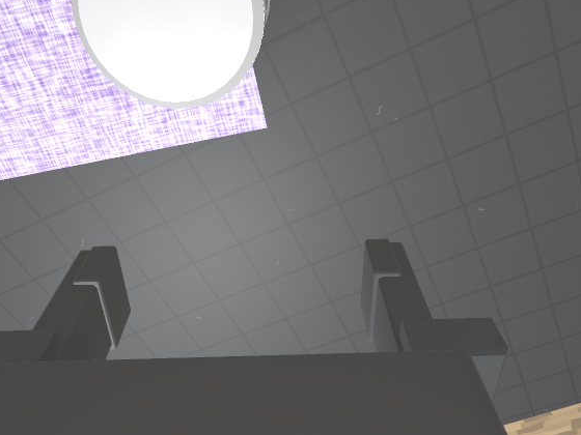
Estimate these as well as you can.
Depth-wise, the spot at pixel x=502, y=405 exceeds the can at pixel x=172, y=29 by 0.266 meters.
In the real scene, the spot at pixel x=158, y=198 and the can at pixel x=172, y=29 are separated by 0.176 meters, point to point.
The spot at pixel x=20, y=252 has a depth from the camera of 0.370 meters.
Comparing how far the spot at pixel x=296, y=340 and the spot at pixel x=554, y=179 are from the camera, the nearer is the spot at pixel x=554, y=179.
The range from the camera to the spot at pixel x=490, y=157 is 0.336 meters.
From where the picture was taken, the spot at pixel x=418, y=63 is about 0.305 meters away.
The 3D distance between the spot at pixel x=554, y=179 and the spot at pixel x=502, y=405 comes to 0.229 meters.
